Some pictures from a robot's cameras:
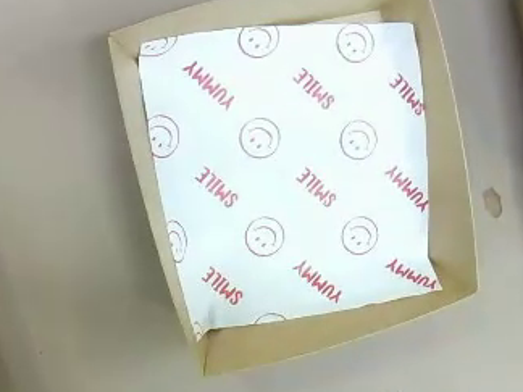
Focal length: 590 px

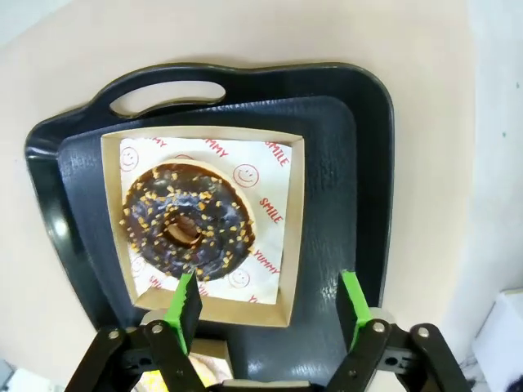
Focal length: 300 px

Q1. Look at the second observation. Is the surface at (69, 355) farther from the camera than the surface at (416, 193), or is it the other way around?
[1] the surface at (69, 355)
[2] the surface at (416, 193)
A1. [1]

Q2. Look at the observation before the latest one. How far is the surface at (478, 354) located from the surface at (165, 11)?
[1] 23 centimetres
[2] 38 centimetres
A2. [1]

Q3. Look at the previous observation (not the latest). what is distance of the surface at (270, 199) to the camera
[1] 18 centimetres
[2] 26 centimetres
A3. [2]

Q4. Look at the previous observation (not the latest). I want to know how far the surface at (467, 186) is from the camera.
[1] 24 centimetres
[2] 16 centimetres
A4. [1]

